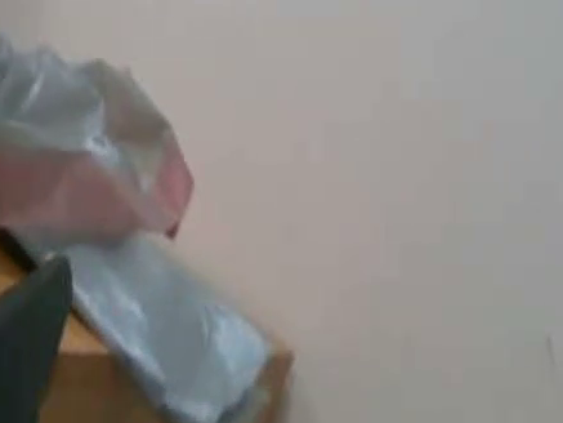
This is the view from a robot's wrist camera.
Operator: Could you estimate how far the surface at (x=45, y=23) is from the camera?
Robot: approx. 667 mm
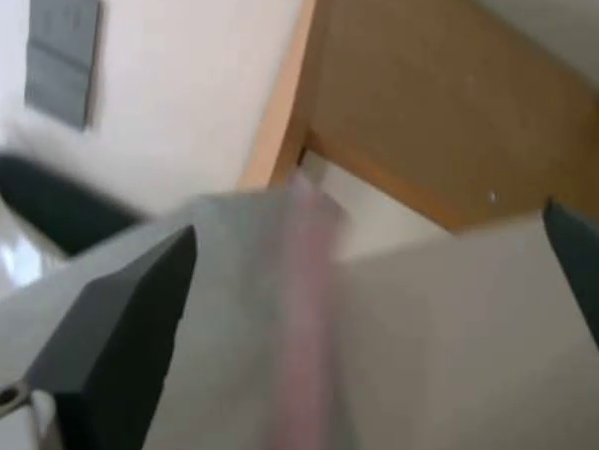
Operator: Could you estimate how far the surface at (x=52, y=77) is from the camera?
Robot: approx. 698 mm
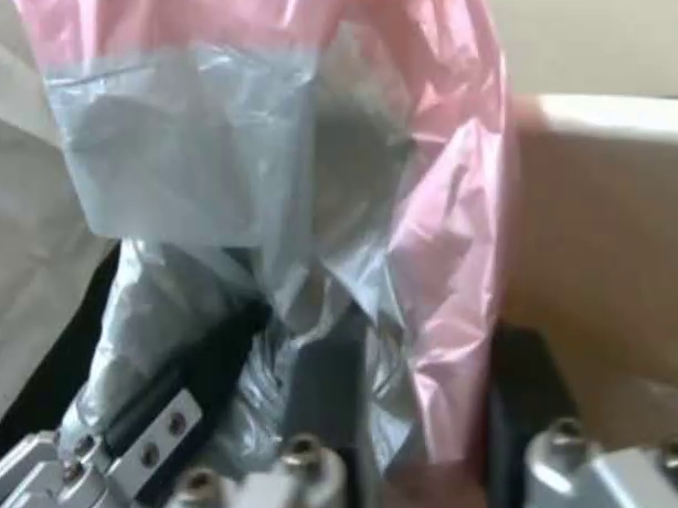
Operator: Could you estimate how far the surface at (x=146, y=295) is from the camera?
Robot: approx. 159 mm
